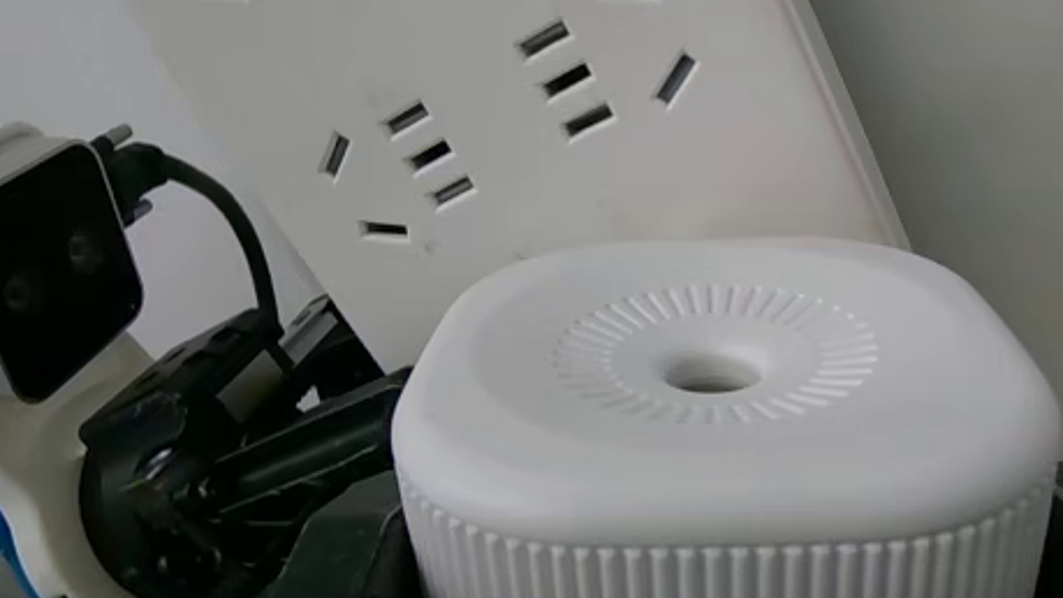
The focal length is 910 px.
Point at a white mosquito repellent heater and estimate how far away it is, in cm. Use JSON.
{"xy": [726, 504], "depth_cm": 6.3}
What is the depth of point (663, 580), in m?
0.064
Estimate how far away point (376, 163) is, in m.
0.136
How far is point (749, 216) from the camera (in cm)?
13.1
